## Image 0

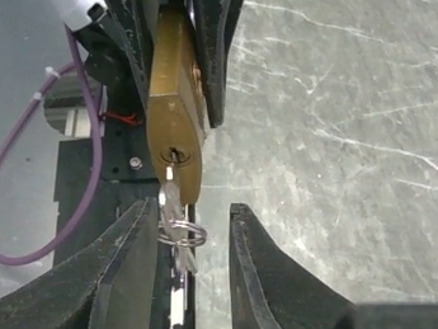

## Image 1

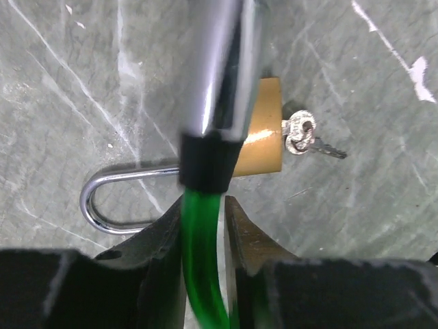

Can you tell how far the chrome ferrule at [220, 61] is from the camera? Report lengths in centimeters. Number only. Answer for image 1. 11.7
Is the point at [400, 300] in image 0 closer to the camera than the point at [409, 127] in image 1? No.
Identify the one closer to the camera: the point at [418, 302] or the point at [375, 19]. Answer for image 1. point at [418, 302]
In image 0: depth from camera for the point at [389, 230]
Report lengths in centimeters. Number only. 49.4
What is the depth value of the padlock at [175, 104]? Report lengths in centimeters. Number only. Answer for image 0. 16.2
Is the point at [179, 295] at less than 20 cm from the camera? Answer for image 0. No.
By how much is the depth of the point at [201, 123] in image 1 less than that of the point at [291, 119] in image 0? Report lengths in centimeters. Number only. 43.4
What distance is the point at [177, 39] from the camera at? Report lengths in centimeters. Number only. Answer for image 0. 17.5
